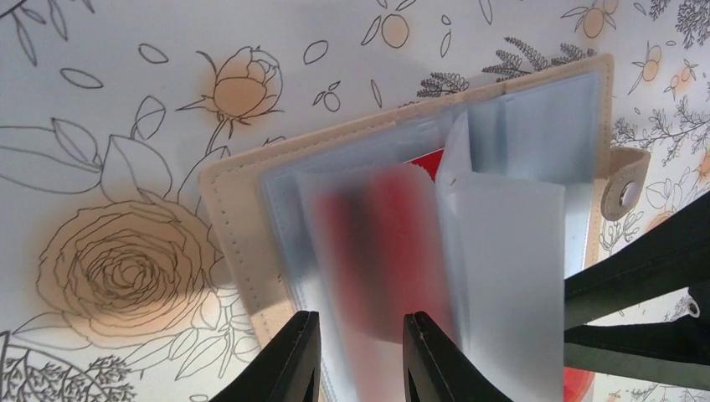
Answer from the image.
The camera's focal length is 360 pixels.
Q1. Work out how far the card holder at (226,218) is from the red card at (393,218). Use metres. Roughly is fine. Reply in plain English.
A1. Roughly 0.05 metres.

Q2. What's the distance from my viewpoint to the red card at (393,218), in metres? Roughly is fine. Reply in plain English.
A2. The camera is 0.11 metres from the red card at (393,218).

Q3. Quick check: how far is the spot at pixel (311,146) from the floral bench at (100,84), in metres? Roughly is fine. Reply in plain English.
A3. Straight line: 0.05 metres.

